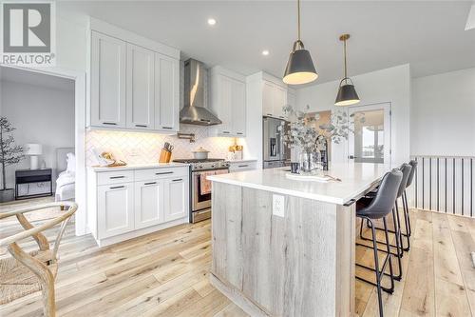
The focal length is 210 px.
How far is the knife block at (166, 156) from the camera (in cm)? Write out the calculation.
Edge pixels: (165, 149), (162, 163)
Physical span: about 22.6 cm
Span in the image = sqrt((165 - 162)^2 + (163 - 149)^2) = 14 px
Depth = focal length * physical span / span in the image = 210 * 22.6 / 14 = 339.0 cm
